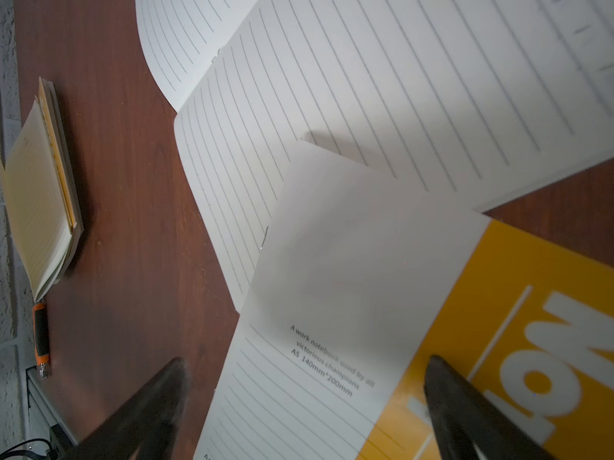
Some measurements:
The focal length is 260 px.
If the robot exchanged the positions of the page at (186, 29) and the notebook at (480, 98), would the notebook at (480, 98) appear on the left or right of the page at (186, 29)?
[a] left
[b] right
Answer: a
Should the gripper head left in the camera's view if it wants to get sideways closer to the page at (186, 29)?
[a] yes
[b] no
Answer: a
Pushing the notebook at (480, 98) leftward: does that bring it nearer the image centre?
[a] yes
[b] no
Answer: a
